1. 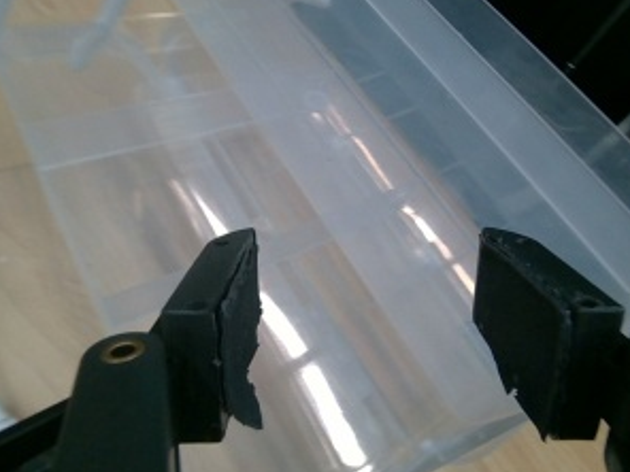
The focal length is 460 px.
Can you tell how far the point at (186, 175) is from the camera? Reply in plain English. Roughly 36.6 cm.
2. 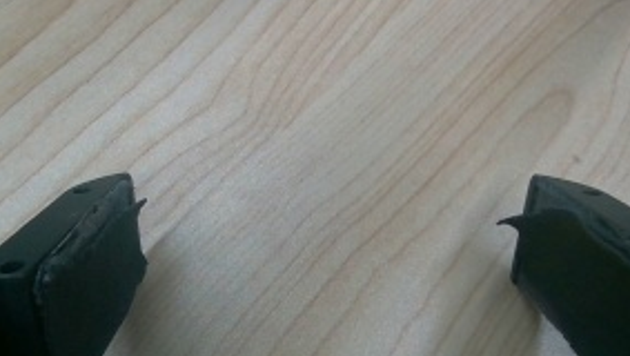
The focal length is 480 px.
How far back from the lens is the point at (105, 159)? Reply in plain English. Depth: 11.1 cm.
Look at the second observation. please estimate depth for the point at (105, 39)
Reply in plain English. 12.8 cm, roughly.
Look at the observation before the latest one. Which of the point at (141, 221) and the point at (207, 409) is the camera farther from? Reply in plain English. I'd go with the point at (141, 221).
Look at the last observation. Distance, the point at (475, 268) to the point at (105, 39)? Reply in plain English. 10.9 cm or so.
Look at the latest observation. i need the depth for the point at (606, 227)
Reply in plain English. Depth: 7.4 cm.
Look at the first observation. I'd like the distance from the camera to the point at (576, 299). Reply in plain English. It's about 7.2 cm away.
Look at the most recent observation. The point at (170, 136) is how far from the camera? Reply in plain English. The camera is 11.5 cm from the point at (170, 136).
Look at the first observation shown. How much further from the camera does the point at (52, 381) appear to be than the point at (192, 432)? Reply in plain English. The gap is 19.3 cm.
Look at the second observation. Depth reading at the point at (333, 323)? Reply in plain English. 9.5 cm or so.
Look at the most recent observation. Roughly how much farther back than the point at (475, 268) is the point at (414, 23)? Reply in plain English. Around 3.3 cm deeper.
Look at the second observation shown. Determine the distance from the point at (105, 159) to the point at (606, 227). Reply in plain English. About 10.0 cm.
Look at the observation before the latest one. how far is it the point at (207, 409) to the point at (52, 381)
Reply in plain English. The distance is about 24.2 cm.
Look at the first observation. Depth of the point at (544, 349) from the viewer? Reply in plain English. Roughly 7.6 cm.
